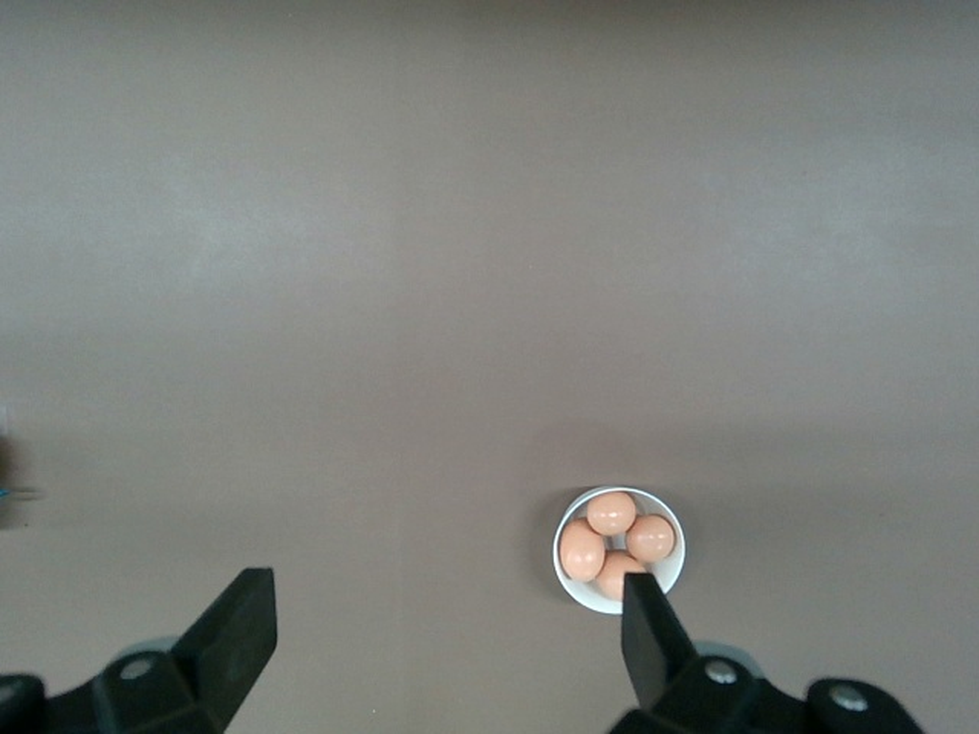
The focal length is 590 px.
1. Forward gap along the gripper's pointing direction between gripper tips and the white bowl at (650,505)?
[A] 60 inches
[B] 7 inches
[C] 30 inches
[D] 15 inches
D
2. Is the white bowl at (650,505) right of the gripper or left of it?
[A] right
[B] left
A
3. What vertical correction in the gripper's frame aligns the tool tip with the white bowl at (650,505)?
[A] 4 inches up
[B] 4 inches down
B
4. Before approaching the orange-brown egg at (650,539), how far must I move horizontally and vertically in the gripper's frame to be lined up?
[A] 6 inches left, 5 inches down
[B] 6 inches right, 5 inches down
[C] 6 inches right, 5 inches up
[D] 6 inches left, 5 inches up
B
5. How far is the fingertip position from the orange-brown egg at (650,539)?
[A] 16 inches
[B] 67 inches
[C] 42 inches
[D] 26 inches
A
